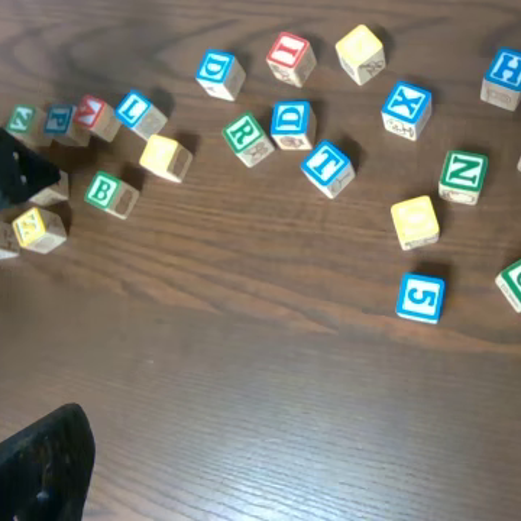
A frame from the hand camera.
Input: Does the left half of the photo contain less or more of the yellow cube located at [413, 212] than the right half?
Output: Less.
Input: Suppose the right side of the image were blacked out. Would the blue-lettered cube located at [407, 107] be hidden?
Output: Yes.
